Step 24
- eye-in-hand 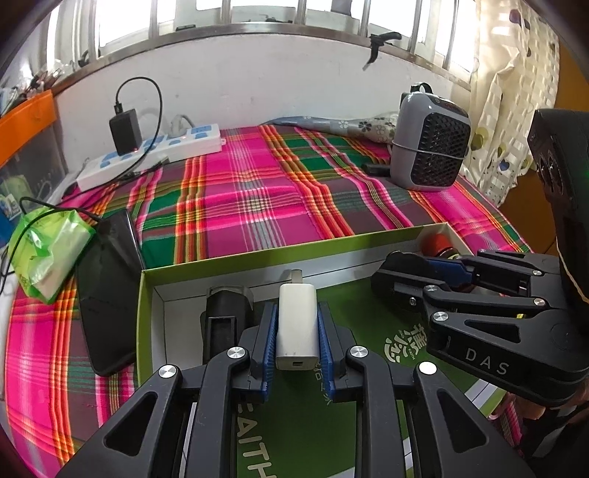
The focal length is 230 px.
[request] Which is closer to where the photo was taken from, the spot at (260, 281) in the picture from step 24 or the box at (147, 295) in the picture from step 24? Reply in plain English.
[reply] The closer one is the box at (147, 295) in the picture from step 24.
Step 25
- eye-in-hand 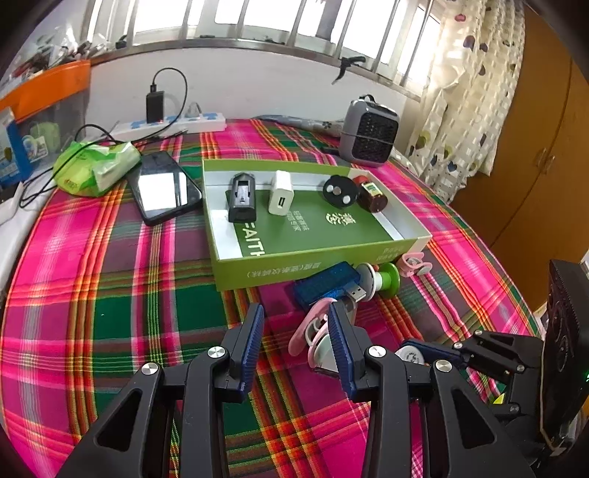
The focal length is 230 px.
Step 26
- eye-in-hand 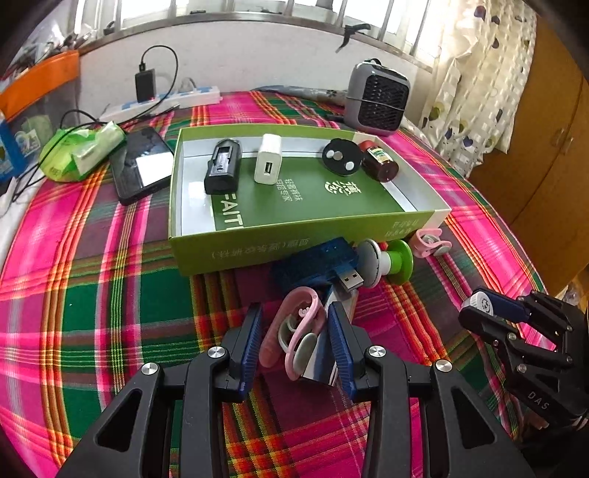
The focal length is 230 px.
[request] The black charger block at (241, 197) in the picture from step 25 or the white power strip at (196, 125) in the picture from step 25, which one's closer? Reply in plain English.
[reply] It looks like the black charger block is nearer.
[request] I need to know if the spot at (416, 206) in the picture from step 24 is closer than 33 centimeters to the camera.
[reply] Yes
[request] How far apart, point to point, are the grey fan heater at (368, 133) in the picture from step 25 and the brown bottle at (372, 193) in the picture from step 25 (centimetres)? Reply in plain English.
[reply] Roughly 17.0 centimeters in a straight line.
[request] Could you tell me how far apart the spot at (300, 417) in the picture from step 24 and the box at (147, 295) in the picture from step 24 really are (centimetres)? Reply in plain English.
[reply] approx 10.8 centimeters
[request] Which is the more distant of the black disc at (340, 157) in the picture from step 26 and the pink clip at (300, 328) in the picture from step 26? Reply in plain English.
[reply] The black disc is deeper.
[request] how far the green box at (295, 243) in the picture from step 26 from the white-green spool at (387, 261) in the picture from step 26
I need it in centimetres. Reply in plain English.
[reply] It comes to 6.2 centimeters.
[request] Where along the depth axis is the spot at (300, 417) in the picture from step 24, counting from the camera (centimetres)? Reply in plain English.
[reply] Close to 9.8 centimeters.
